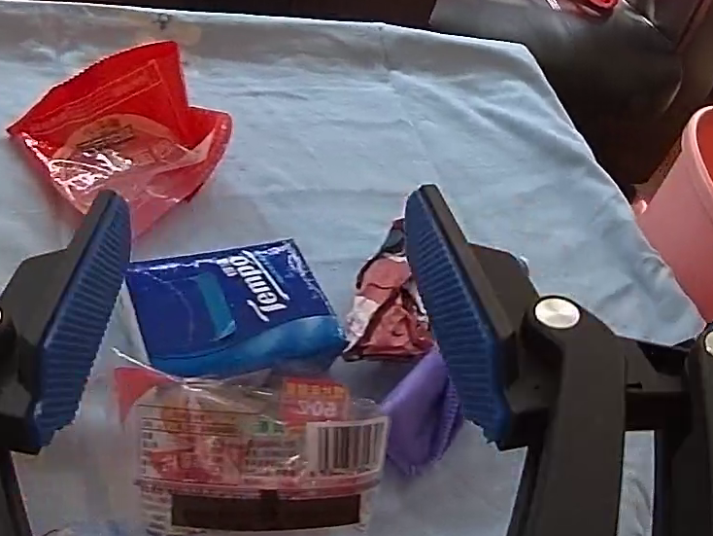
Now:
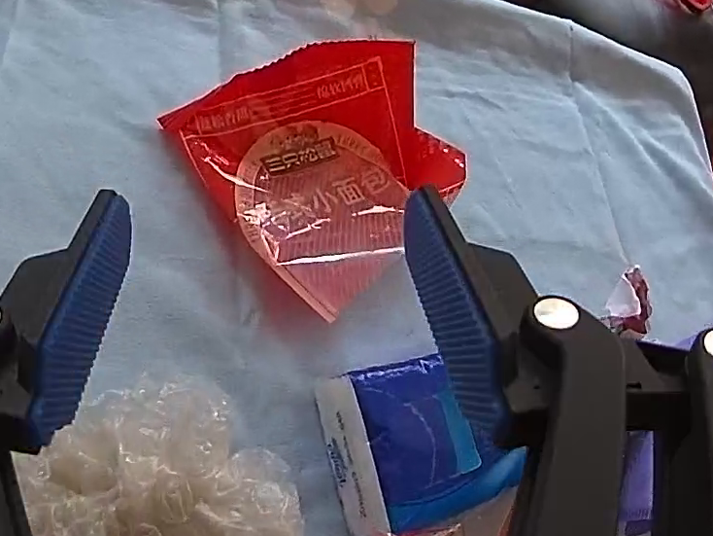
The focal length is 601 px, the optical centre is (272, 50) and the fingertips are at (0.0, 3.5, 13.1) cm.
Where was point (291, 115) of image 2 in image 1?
[97, 112]
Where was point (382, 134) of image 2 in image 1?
[165, 115]
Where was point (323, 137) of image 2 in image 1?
[124, 125]
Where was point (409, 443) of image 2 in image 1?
[161, 313]
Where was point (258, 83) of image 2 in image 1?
[70, 93]
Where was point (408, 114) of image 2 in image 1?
[183, 98]
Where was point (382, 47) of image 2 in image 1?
[154, 52]
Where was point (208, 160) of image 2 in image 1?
[38, 149]
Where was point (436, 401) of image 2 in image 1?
[193, 281]
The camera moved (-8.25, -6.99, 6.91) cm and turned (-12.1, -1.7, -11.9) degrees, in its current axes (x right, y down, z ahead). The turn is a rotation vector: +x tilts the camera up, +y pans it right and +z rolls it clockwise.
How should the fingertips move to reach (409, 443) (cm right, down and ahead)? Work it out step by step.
Match in image 1: (161, 313)
Lens distortion: too large to triangulate
Depth ≈ 13.9 cm
Right of the camera ≈ 3.9 cm
Down from the camera ≈ 11.0 cm
From the fingertips = (right, down, depth) − fingertips = (3.9, 11.0, 13.9) − (0.0, 3.5, 13.1) = (3.9, 7.5, 0.8) cm
Between the fingers? no
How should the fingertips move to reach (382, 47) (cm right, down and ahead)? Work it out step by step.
Match in image 1: (154, 52)
Lens distortion: small
With the camera's turn undone = (154, 52) rotated by (12.1, 1.7, 11.9) degrees = (185, -99)
Shift in x = 185 − 382 = -197 px
Pixels from centre = 185 − 272 = -87 px
Depth = (focal length × move right − pixels from centre × move ahead) ÷ shift = (601 × (-8.25) − (-87) × 6.91) ÷ (-197) = (-4958.25 − (-601.17)) ÷ (-197) = -4357.08 ÷ (-197) = 22.1 cm
Right of the camera = (x − centre x) × depth ÷ focal length = (382 − 272) × 22.1 ÷ 601 = 4.0 cm
Down from the camera = (y − centre y) × depth ÷ focal length = (47 − 50) × 22.1 ÷ 601 = -0.1 cm
From the fingertips = (right, down, depth) − fingertips = (4.0, -0.1, 22.1) − (0.0, 3.5, 13.1) = (4.0, -3.6, 9.0) cm
Between the fingers? no
